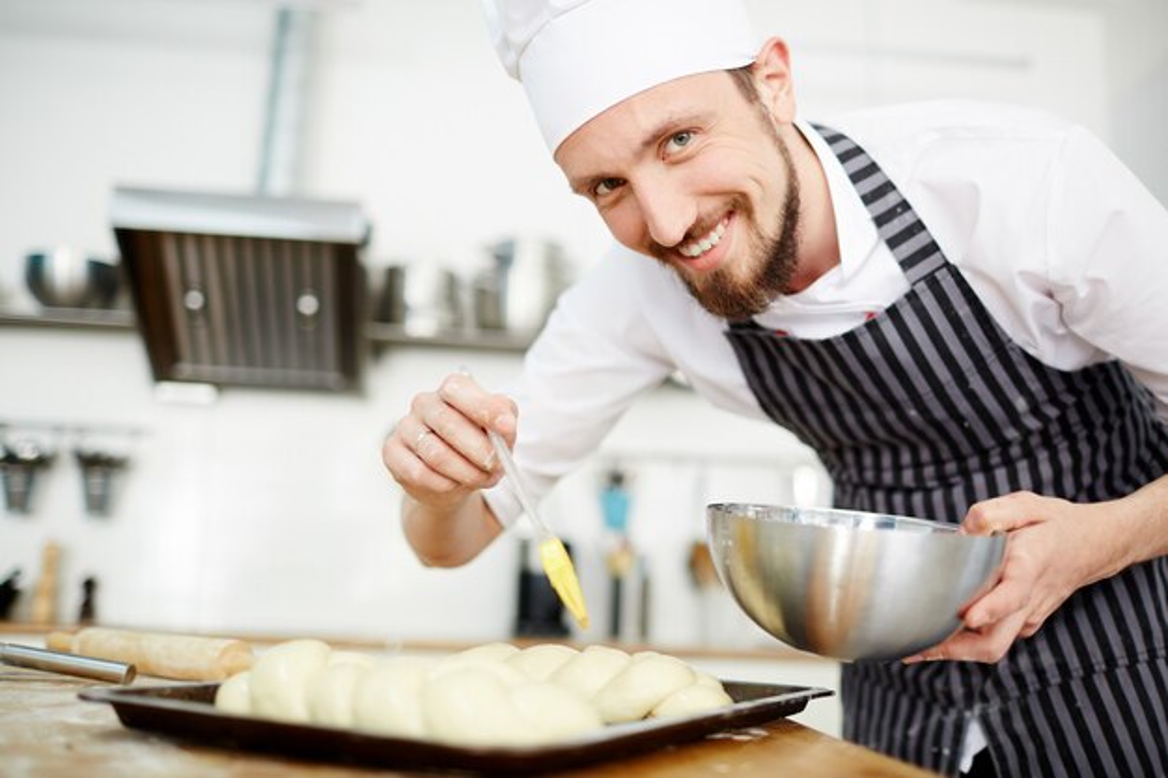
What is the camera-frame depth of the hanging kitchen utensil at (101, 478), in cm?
288.1
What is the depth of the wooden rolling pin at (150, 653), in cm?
107.1
